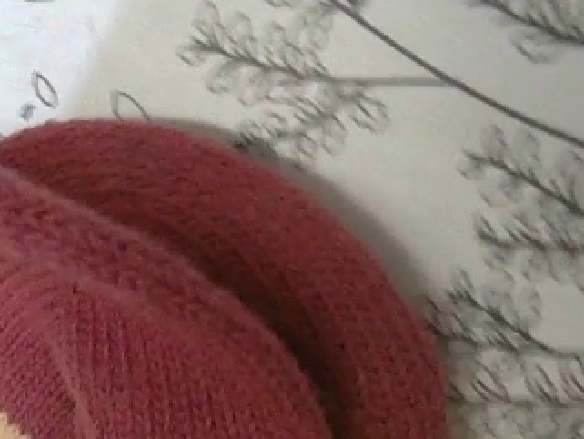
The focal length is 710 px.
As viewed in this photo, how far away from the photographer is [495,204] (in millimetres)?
76

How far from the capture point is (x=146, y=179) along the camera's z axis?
0.081m

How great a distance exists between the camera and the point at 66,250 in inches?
2.99

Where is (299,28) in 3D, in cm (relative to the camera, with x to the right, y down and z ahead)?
(0.1, -2.0, 8.0)

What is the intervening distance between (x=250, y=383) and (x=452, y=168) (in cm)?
3.1

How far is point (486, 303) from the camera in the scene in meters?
0.078

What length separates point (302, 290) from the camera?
0.259 ft

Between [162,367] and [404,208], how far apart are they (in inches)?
1.26

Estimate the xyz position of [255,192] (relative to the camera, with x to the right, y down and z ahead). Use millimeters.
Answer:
(-4, -3, 80)

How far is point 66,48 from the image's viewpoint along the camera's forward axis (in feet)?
0.292

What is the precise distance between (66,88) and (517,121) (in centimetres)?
5.4

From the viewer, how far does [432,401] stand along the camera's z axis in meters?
0.078

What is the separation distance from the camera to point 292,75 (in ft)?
0.265

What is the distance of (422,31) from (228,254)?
0.031 meters

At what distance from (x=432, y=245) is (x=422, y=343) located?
0.036ft

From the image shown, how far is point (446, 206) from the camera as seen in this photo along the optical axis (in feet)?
0.255

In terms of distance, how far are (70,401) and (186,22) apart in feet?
0.158

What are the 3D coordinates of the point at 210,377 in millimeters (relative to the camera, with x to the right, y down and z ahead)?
(-9, 17, 77)
